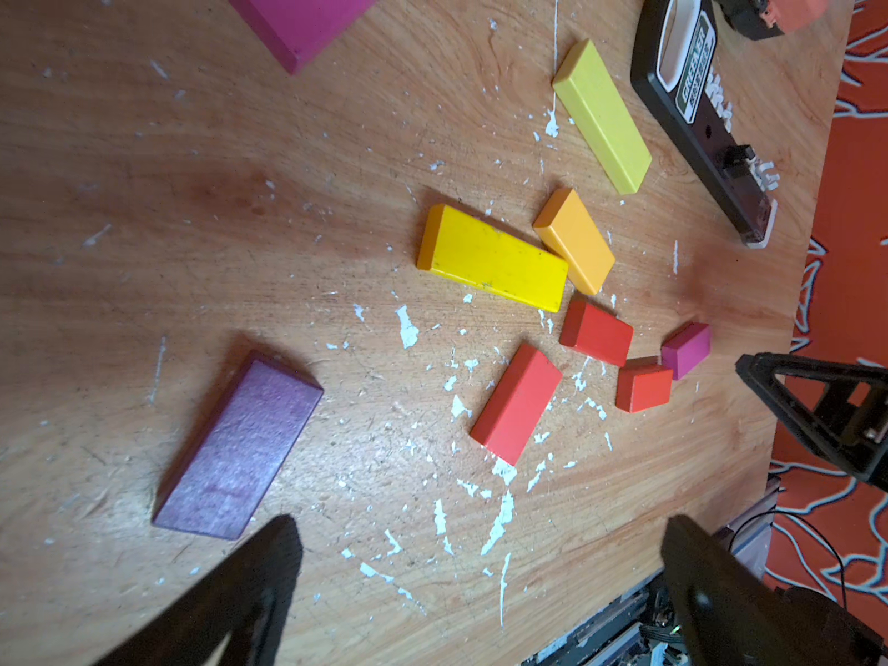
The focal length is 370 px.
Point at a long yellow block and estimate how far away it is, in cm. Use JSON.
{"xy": [467, 251], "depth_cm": 17.9}
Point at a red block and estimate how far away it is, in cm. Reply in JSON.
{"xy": [519, 400], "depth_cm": 21.3}
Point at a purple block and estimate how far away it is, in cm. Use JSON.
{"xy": [223, 473], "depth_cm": 13.1}
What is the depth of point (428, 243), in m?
0.172
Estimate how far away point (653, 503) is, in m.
0.357
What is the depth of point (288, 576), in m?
0.094
